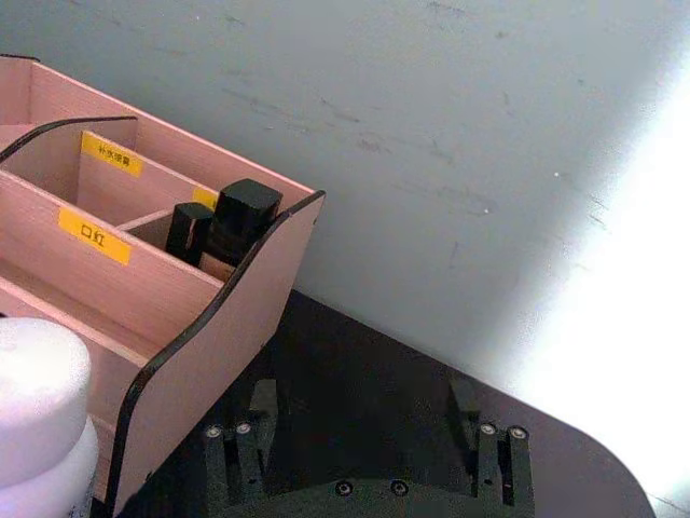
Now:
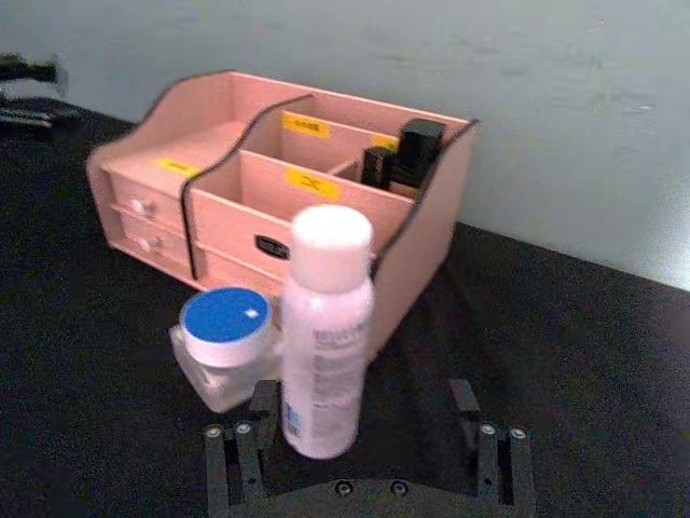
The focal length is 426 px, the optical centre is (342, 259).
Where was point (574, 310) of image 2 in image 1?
[400, 415]
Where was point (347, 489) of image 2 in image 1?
on the gripper
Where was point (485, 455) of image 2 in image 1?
on the gripper
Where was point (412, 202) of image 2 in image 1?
[220, 286]
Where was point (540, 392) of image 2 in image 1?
out of view
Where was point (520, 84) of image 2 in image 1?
[376, 161]
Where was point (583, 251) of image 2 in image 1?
[418, 341]
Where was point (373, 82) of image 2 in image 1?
[223, 119]
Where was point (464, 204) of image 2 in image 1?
[306, 273]
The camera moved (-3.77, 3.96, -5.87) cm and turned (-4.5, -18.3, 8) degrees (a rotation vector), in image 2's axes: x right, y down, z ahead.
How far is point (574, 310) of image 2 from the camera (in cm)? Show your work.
Match in image 1: (400, 415)
Lens distortion: small
With the camera's turn undone = (400, 415) rotated by (4.5, 18.3, -8) degrees = (568, 372)
Parallax in y = 372 - 310 = 62 px
Pixels from centre = 372 - 259 = 113 px
Depth = (focal length × move down - pixels from centre × move ahead) / parallax = (426 × 3.96 - 113 × (-5.87)) / 62 = (1686.96 - (-663.31)) / 62 = 2350.27 / 62 = 37.9 cm
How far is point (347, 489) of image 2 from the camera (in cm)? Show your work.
Match in image 1: it moves with the camera, so can't triangulate
Depth by eye ≈ 10.3 cm
